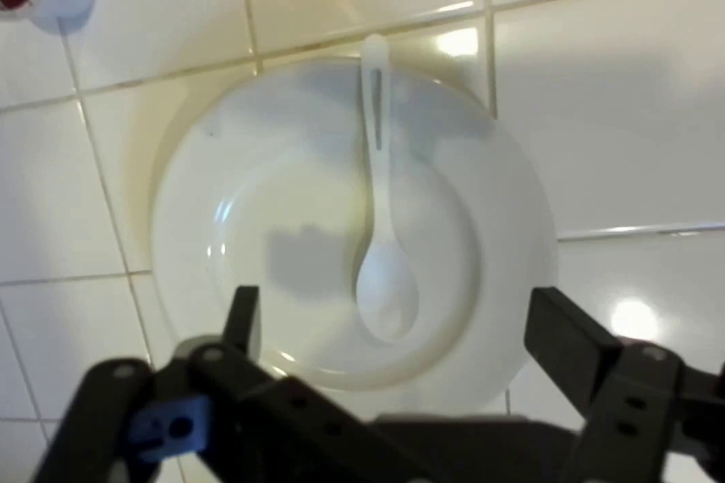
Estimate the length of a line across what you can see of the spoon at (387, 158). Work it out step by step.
Real span ≈ 15.6 cm
Opposite edges: (387, 44), (387, 341)
Apparent span = 341 − 44 = 297 px
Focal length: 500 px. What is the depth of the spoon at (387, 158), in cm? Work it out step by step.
Distance from the camera = focal length × real span ÷ apparent span = 500 × 15.6 ÷ 297 = 26.3 cm
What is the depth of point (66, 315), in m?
0.35
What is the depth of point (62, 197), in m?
0.32
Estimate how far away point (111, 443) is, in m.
0.09
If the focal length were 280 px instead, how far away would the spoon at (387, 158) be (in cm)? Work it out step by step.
Distance from the camera = focal length × real span ÷ apparent span = 280 × 15.6 ÷ 297 = 14.7 cm
